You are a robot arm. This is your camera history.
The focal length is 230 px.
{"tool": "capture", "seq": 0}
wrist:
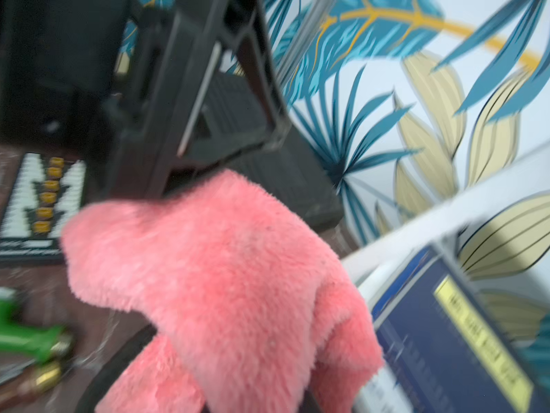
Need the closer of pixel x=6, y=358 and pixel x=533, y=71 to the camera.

pixel x=6, y=358

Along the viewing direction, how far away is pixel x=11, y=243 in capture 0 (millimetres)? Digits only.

211

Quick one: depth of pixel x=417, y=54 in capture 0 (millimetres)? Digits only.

445

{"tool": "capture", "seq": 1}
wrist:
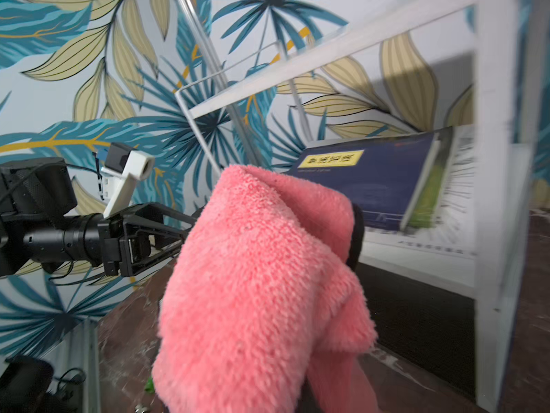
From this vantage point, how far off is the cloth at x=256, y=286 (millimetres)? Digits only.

67

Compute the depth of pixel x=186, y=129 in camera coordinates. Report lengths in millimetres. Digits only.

759

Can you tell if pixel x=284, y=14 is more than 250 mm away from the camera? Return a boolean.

true

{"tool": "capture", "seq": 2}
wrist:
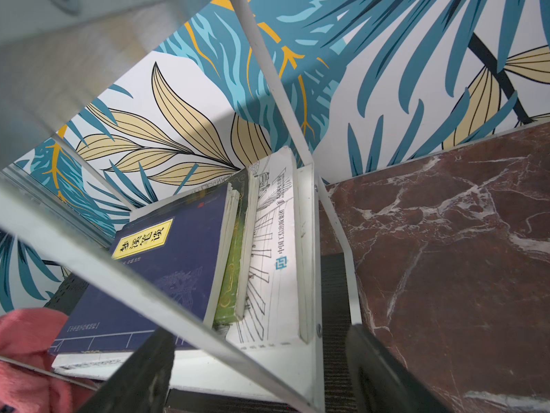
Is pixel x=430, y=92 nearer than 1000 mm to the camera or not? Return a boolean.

true

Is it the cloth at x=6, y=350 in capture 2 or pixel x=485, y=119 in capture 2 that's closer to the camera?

cloth at x=6, y=350 in capture 2

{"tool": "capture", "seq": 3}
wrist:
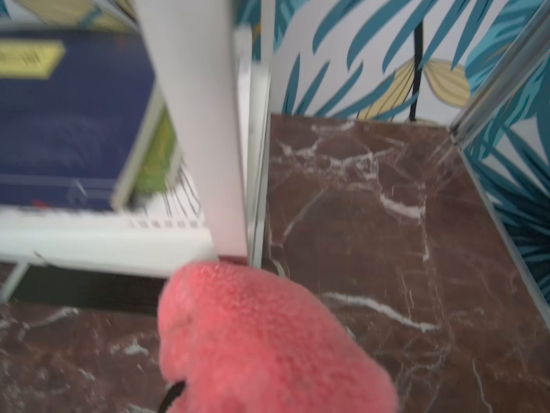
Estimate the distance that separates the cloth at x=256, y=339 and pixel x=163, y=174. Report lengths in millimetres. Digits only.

94

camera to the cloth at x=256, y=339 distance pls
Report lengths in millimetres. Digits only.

59

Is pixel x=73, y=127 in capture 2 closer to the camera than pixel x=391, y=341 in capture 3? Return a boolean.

false

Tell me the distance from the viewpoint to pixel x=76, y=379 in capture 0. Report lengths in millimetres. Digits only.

206

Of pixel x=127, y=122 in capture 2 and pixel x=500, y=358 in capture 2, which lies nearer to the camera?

pixel x=500, y=358 in capture 2

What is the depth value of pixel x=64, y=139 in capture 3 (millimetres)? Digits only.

113

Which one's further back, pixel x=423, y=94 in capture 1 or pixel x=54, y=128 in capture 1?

pixel x=54, y=128 in capture 1

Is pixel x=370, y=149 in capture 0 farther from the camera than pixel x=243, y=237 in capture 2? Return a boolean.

true

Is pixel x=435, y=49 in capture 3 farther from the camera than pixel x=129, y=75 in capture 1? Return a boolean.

false

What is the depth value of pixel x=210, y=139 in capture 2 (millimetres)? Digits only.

493

